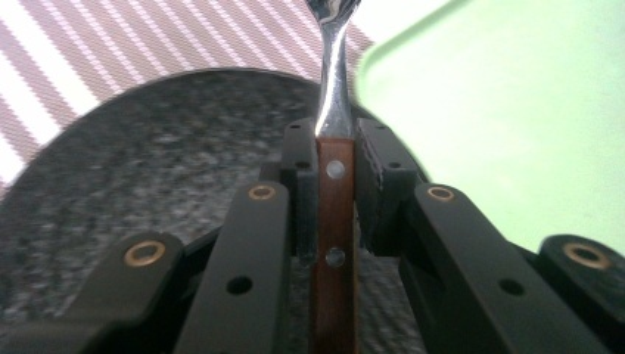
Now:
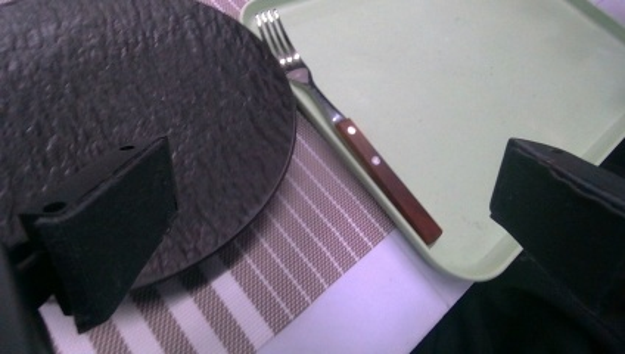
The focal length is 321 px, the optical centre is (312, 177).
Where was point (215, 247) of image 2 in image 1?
out of view
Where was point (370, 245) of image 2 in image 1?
out of view
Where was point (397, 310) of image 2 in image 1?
out of view
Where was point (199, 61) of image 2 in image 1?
hidden
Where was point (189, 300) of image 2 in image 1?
out of view
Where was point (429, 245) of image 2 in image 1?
out of view
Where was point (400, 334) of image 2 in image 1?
out of view
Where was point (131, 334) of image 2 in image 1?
out of view
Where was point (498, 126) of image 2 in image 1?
out of view
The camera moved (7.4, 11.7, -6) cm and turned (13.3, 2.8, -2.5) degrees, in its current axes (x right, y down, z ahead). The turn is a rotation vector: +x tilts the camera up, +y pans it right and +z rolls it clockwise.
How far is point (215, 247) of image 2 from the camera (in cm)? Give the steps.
Match in image 1: out of view, so can't triangulate
Depth by eye ≈ 15.5 cm
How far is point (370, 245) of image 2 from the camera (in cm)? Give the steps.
Match in image 1: out of view, so can't triangulate
Depth by eye ≈ 19.5 cm
